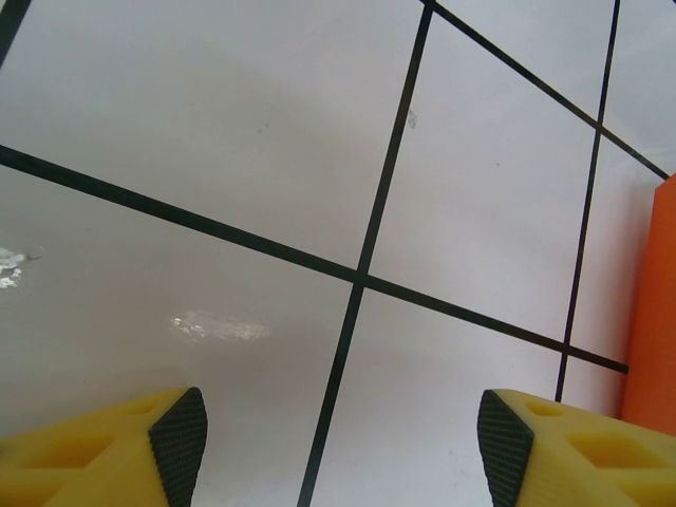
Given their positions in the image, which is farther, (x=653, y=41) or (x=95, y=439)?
(x=653, y=41)

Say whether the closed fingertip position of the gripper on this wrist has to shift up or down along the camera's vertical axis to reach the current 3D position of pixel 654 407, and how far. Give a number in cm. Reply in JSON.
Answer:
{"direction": "down", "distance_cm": 2.6}

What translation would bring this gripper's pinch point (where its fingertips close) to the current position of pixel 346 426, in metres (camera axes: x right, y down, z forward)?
(0.002, 0.015, 0.027)

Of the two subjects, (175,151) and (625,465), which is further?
(175,151)

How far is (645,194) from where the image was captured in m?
0.200

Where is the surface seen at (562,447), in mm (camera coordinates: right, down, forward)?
(36, 31, 66)

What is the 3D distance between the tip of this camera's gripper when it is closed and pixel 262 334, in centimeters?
3.0

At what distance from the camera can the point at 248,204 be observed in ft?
0.366

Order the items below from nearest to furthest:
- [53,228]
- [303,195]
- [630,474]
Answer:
1. [630,474]
2. [53,228]
3. [303,195]

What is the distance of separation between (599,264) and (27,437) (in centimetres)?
20.2

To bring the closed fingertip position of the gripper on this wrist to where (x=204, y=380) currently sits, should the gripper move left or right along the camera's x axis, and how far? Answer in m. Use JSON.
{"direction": "left", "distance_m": 0.034}

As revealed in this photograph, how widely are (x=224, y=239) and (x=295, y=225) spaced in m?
0.020

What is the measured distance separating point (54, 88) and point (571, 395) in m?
0.199

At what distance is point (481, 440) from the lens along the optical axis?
9.5 centimetres

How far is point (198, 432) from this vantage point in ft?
0.305

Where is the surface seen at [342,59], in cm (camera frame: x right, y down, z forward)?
(0.2, -6.0, 12.7)

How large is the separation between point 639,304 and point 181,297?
7.73 inches

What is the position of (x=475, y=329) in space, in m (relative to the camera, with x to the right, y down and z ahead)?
(0.049, 0.026, 0.146)

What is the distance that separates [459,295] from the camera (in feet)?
0.470

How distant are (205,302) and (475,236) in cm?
9.5

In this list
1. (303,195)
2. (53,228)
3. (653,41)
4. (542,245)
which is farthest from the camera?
(653,41)

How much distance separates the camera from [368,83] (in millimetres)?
131

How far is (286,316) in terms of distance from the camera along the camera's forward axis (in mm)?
115

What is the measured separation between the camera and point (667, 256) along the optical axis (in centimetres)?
17.9

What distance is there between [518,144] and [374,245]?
78mm

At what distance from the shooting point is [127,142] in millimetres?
99

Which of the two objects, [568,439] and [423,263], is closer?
[568,439]
